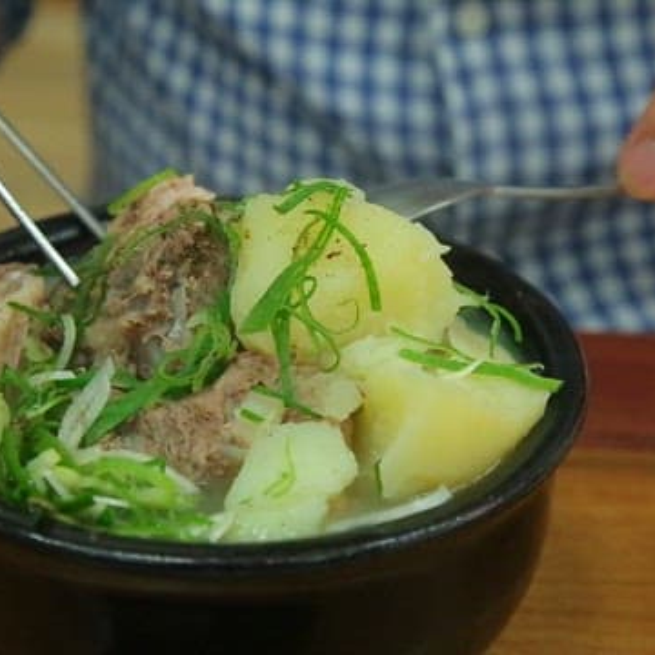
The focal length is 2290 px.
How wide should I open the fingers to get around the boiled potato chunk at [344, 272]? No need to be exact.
5 cm
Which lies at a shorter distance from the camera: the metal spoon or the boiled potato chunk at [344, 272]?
the boiled potato chunk
